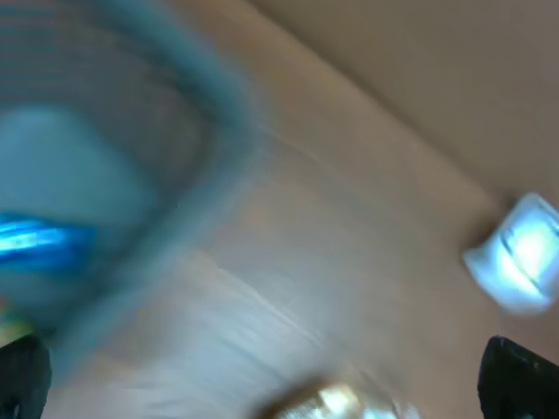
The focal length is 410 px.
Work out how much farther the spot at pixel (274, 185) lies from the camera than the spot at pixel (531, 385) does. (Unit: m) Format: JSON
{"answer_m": 0.511}
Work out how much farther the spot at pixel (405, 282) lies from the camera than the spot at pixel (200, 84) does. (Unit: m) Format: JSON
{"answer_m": 0.323}
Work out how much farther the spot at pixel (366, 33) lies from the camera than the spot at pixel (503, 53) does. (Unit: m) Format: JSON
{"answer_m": 0.081}
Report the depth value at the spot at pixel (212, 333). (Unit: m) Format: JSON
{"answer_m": 0.506}
